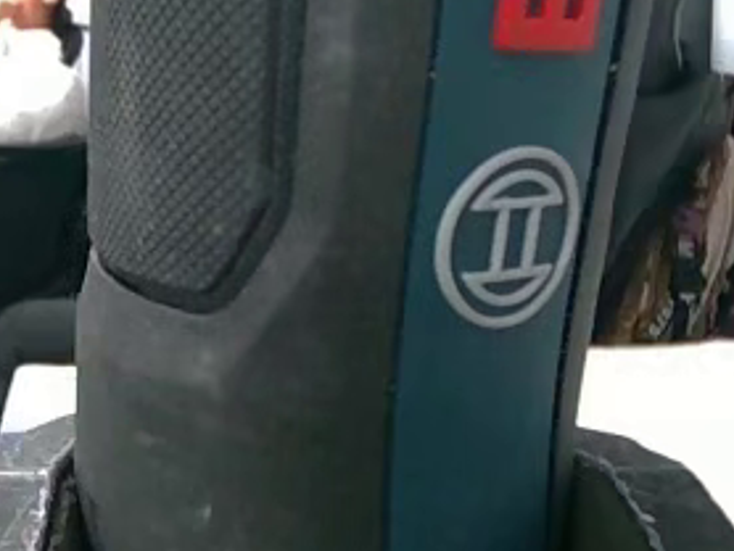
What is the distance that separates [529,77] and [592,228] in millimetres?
12

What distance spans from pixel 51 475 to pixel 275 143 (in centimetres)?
3.4

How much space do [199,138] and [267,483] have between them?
0.073ft

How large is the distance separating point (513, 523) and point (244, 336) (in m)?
0.024

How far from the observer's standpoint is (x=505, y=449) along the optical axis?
0.070m

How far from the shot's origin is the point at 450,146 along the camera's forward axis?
62 millimetres

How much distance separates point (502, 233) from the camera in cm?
6.5

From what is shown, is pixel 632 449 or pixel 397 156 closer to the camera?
pixel 397 156

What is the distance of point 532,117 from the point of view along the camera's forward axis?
64 millimetres

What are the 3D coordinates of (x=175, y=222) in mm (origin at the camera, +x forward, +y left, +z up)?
(64, 12, 3)

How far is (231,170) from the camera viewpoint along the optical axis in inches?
2.42

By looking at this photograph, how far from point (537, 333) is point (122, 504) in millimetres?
30

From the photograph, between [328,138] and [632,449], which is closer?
[328,138]

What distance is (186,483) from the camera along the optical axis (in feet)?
0.219

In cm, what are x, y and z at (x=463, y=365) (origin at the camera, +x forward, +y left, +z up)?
(6.6, -0.6, -0.6)

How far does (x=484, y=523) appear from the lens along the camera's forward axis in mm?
71

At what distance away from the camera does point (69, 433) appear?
8.4 centimetres

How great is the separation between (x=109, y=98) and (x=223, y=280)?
0.047 feet

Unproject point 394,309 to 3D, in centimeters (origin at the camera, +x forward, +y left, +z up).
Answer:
(6.3, -0.2, -0.2)

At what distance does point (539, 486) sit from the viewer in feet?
0.244
